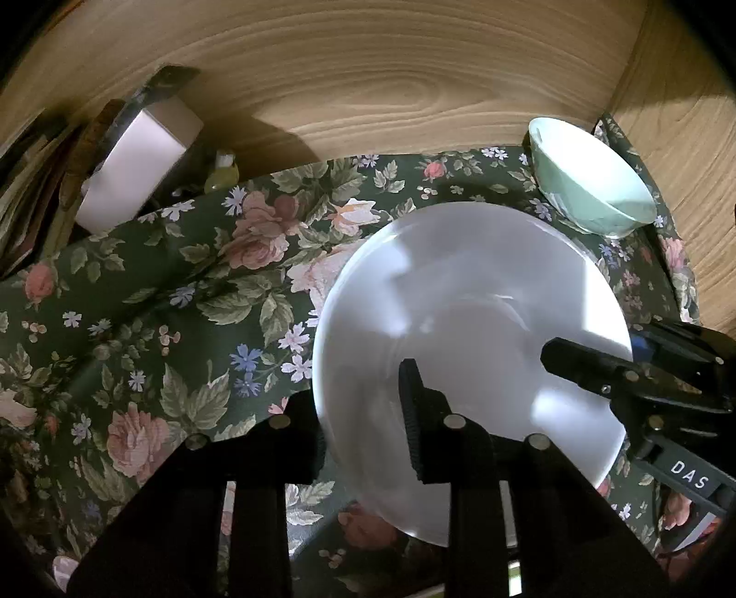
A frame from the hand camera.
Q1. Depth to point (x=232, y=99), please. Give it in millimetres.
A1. 135 mm

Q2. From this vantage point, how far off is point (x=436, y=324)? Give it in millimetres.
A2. 144 mm

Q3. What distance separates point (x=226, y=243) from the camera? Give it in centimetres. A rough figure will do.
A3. 13 cm

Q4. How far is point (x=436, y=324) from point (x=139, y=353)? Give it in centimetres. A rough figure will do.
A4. 18 cm

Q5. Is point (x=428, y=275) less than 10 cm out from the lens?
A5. nope

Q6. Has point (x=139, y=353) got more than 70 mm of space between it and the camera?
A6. yep

